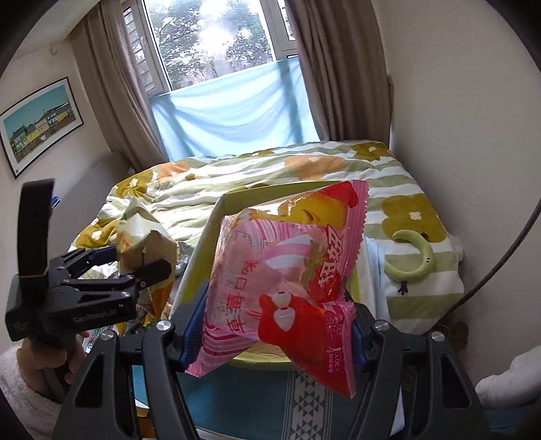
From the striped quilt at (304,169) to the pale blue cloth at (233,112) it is 84 cm.
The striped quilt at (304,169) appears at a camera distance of 95 cm.
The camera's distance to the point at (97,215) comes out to 106 cm.
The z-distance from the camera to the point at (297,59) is 106 cm.
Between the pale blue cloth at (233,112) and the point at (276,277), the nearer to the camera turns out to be the point at (276,277).
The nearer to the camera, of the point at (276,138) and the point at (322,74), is the point at (322,74).
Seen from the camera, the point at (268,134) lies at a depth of 146 cm.
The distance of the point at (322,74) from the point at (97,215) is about 177 cm.
